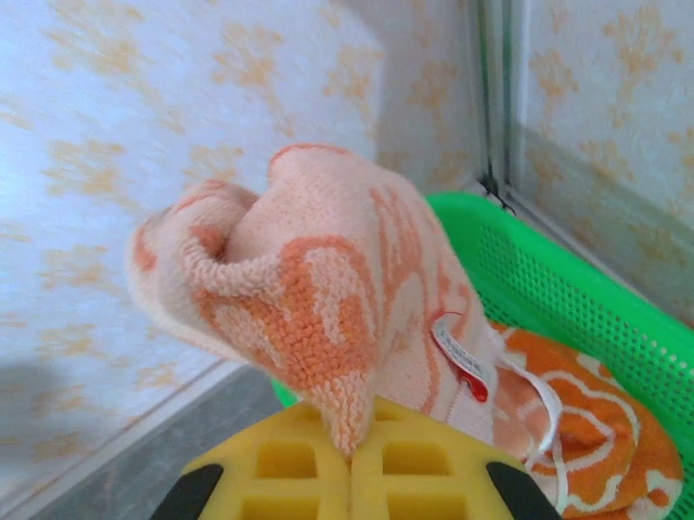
The camera is separated from the spot at (45, 415) by 44.9 cm.
The depth offset of the spot at (568, 332) relative to the spot at (625, 499) is 7.7 cm.
The image puts the spot at (9, 241) at a depth of 30.8 cm.
The spot at (419, 438) sits 7.1 cm from the camera.
